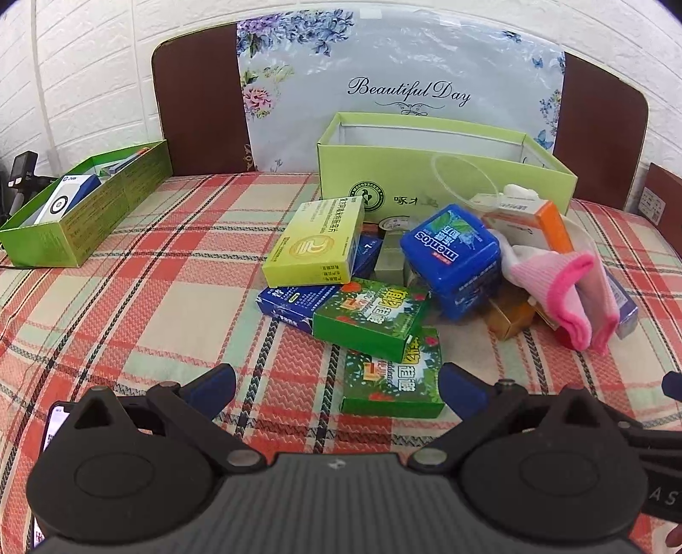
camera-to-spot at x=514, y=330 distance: 21 centimeters
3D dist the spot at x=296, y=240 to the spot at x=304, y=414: 13 centimeters
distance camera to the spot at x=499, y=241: 20 centimeters
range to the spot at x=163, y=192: 44 centimeters
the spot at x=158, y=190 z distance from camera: 45 centimeters
